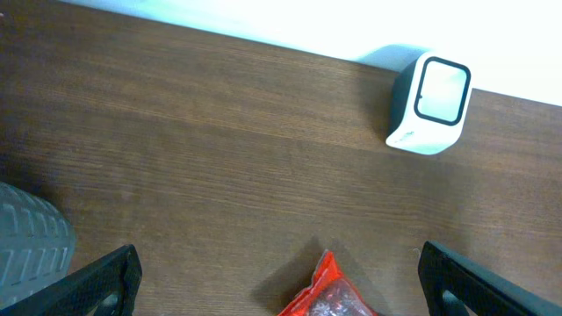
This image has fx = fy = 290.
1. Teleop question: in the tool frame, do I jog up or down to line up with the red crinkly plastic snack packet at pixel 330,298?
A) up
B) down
B
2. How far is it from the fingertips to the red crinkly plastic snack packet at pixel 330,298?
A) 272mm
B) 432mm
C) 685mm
A
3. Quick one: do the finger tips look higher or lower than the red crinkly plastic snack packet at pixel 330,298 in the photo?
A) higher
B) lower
A
